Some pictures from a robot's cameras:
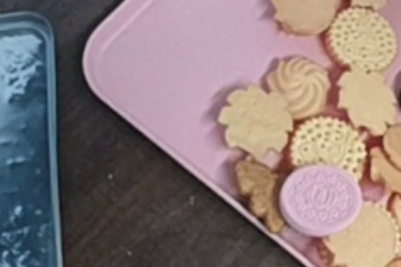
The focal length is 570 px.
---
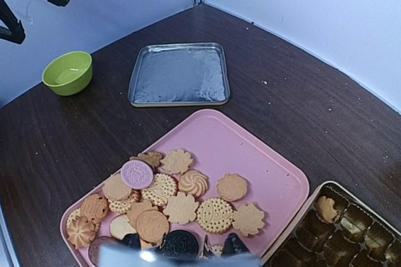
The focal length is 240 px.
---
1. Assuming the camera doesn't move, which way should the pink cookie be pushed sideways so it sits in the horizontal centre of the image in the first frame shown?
left
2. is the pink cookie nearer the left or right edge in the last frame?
left
